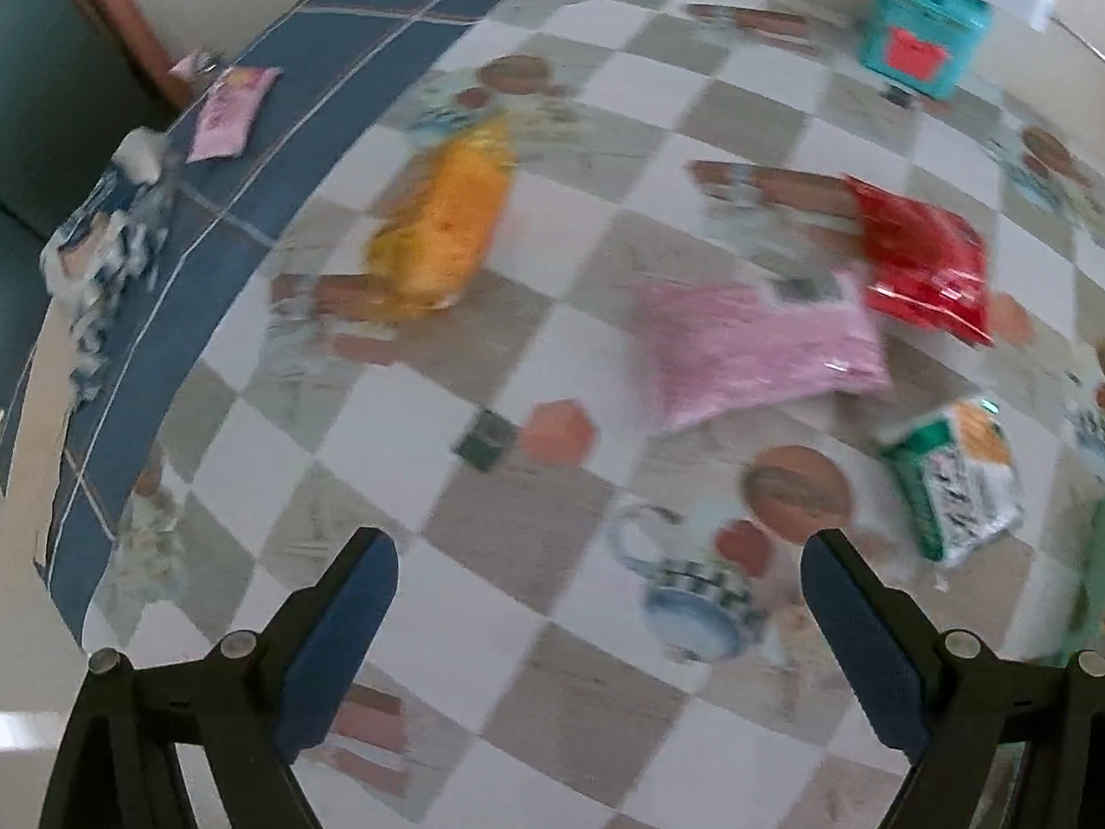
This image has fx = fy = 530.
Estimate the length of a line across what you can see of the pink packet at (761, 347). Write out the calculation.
Physical size ~ 4.8 cm
Endpoints: (749, 285), (773, 404)
Apparent size = sqrt((773 - 749)**2 + (404 - 285)**2) = 121 px
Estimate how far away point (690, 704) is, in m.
0.181
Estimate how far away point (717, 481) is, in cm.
21.0
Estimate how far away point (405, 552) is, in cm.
20.9
